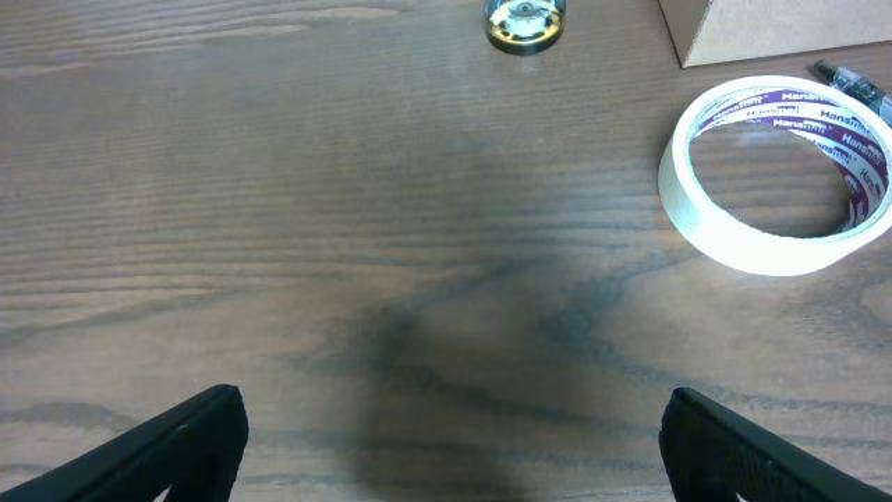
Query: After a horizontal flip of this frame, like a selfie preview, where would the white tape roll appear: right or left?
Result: left
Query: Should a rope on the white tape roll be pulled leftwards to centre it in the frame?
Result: yes
